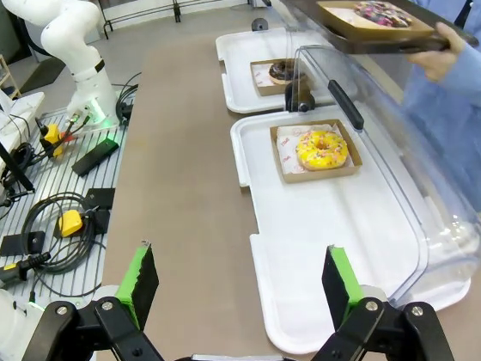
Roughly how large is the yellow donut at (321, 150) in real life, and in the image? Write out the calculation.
Real size ≈ 9.0 cm
Opposite edges: (297, 153), (346, 146)
Apparent size = √((346 − 297)² + (153 − 146)²) = 49 px
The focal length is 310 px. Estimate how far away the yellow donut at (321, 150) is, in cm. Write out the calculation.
Distance = focal length × real size ÷ apparent size = 310 × 9.0 ÷ 49 = 56.9 cm
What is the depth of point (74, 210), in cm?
70.1
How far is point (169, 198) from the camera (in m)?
0.545
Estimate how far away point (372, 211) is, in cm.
46.2
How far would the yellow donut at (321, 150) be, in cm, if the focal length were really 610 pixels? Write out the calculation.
Distance = focal length × real size ÷ apparent size = 610 × 9.0 ÷ 49 = 112.0 cm
